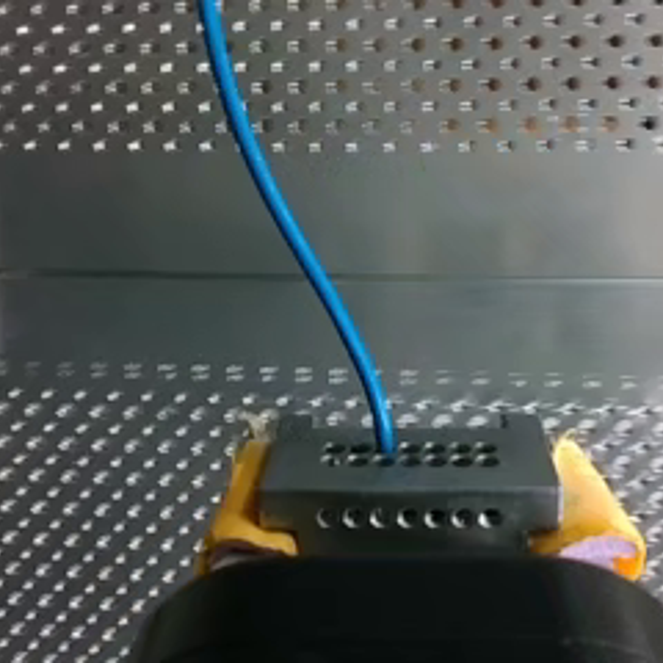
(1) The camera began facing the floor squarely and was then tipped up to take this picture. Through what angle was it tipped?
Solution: 14 degrees
